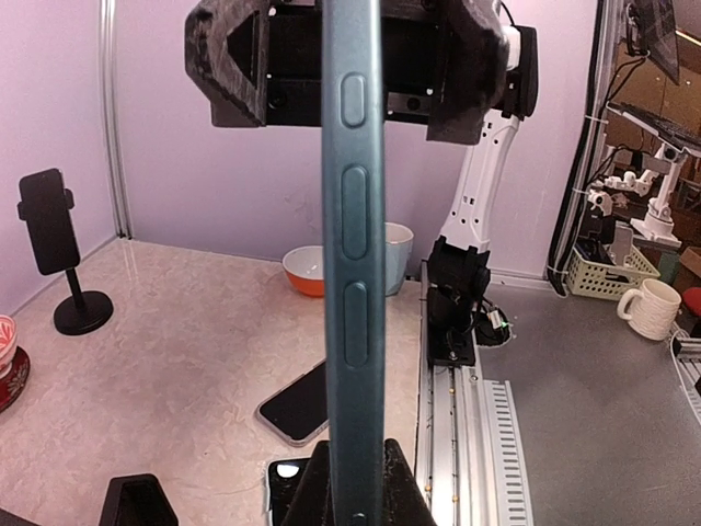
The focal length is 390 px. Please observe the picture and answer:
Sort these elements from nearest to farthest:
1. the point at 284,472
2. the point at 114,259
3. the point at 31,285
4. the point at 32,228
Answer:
the point at 284,472, the point at 32,228, the point at 31,285, the point at 114,259

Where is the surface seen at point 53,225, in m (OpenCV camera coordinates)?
(-0.418, -0.054, 0.428)

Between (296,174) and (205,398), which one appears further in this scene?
(296,174)

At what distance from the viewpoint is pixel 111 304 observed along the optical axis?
0.568 metres

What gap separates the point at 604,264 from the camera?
0.721m

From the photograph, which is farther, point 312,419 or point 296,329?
point 296,329

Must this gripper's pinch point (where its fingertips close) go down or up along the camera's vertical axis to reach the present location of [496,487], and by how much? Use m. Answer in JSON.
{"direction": "down", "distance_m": 0.190}

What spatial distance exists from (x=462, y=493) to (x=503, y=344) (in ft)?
0.917

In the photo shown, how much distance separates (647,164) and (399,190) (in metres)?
0.533

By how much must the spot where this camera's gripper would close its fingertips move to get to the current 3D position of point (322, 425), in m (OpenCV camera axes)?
(-0.034, 0.134, 0.319)

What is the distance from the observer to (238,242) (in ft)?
2.776

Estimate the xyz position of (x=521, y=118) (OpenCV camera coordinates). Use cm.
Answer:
(22.2, -18.8, 44.8)

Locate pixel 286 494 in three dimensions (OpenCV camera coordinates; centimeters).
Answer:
(-6.4, 22.6, 32.9)

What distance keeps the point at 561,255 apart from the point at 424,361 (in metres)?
0.408

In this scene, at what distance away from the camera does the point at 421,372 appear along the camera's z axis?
513 millimetres

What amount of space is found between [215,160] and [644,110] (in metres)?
0.844

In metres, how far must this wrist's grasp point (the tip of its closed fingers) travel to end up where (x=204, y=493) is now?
0.329

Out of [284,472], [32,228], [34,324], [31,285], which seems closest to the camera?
[284,472]

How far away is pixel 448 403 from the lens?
46.0 centimetres

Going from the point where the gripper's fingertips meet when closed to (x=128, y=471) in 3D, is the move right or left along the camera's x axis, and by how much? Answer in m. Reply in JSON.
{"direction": "left", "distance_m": 0.241}

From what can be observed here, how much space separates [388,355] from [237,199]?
0.475 m

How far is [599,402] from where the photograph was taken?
45.1cm

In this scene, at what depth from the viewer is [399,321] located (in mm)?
614

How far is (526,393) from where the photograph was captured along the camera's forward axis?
1.553ft

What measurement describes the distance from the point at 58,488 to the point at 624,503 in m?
0.631

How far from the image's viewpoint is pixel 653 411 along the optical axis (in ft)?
1.388

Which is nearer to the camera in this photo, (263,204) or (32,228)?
(32,228)
